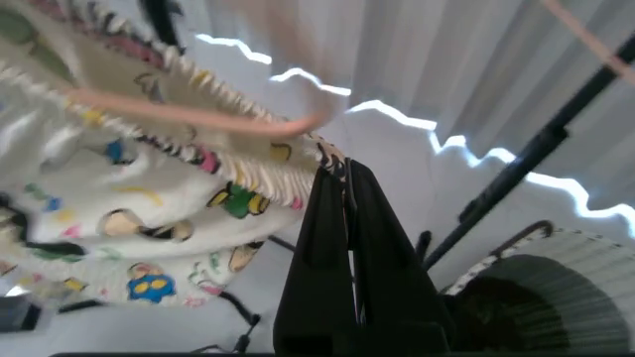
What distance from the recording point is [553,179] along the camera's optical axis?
4.206 feet

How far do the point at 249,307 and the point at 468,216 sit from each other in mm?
684

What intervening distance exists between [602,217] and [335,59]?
49.10 inches

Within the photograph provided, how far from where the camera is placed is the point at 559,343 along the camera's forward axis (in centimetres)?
82.6

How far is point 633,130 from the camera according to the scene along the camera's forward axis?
1035mm

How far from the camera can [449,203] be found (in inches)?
47.30

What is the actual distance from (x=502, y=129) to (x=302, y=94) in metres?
0.845

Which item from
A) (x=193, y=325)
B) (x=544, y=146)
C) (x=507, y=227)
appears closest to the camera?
(x=544, y=146)

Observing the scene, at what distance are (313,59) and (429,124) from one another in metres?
0.623

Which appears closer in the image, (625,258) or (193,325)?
(625,258)

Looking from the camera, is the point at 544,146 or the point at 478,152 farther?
the point at 478,152

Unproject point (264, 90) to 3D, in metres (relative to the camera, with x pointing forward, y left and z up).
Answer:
(1.465, 0.233, 0.405)

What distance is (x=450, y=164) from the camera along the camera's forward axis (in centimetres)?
130.1

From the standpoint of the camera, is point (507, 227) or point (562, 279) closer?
point (562, 279)

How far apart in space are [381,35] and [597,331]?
1.114 m

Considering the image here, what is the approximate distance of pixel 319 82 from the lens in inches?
59.38

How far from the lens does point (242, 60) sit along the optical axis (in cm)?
156.2

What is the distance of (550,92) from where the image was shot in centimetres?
107.4

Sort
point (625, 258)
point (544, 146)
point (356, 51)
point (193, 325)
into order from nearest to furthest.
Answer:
point (544, 146) → point (625, 258) → point (193, 325) → point (356, 51)

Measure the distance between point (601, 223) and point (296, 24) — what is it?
57.00 inches

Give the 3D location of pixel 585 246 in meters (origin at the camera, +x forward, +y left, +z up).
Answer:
(0.673, -0.576, -0.143)

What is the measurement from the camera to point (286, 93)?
4.803ft

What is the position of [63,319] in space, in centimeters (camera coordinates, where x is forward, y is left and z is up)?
(90.6, 72.4, -40.4)
